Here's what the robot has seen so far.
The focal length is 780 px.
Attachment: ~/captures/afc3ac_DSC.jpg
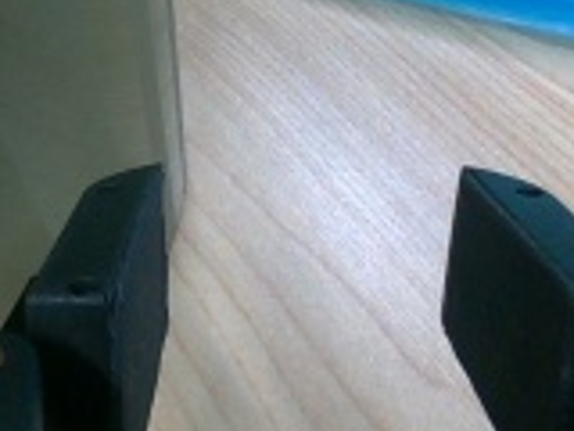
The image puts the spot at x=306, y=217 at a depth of 7 in.
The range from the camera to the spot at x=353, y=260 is 7 in.
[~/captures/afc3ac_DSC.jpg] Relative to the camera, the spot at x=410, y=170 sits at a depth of 8 in.
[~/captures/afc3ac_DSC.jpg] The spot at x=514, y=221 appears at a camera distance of 4 in.
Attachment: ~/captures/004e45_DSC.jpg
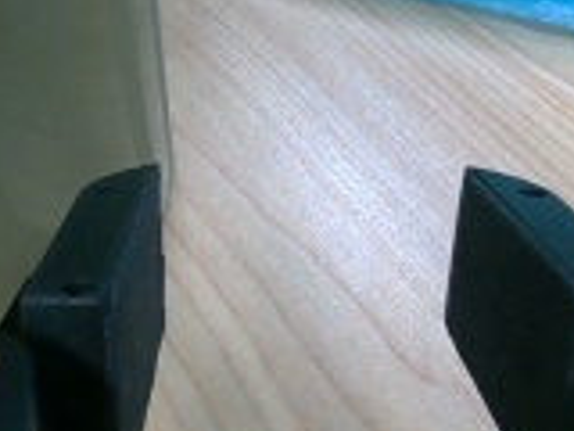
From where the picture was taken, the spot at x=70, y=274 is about 3 in away.
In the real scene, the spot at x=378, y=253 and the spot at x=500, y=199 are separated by 3 in, point to point.
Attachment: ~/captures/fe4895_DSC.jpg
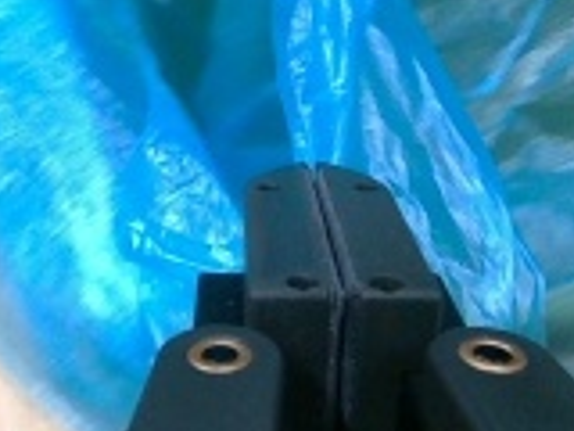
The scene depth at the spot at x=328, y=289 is 3 in.
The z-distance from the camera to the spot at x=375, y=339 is 3 in.
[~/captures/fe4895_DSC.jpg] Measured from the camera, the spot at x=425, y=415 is 3 in away.
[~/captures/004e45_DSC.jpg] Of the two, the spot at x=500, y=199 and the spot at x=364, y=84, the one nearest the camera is the spot at x=500, y=199.
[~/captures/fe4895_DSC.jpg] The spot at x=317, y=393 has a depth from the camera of 3 in.
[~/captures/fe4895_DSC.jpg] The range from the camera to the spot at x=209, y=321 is 3 in.
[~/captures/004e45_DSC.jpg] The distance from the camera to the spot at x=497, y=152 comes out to 8 in.
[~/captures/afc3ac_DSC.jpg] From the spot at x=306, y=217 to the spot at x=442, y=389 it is 2 in.
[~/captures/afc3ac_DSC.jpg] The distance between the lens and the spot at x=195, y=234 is 7 in.
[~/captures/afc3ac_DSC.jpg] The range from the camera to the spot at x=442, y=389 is 7 in.
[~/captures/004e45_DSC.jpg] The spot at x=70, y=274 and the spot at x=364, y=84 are 6 in apart.
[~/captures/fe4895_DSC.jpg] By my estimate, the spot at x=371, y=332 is 3 in from the camera.
